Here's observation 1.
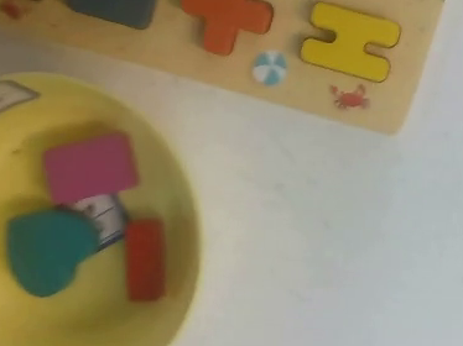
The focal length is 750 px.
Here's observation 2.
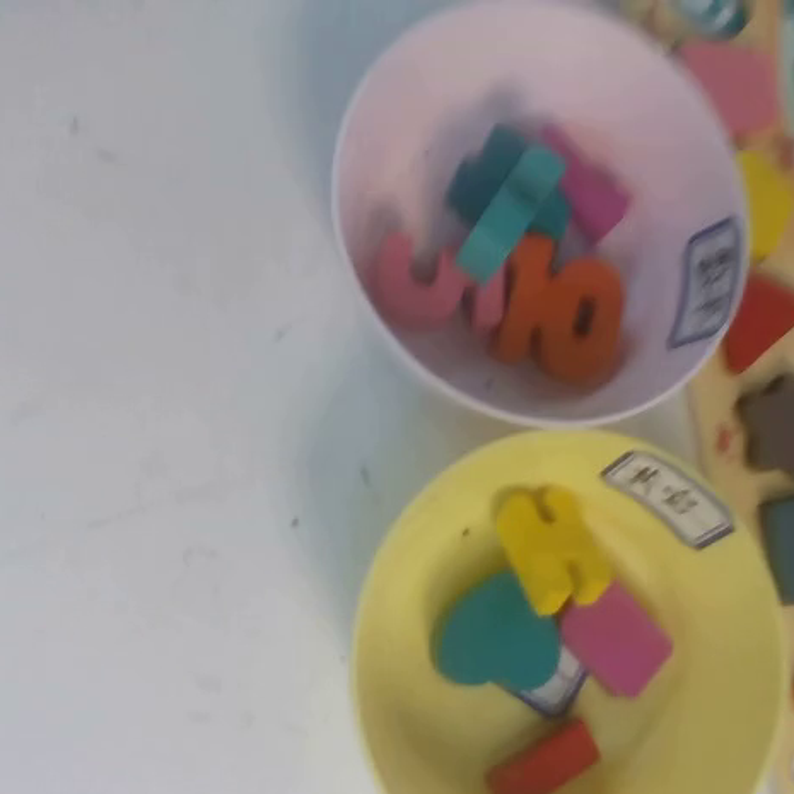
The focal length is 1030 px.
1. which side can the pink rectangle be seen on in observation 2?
Right
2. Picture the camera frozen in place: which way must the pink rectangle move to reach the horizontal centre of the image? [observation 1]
Right
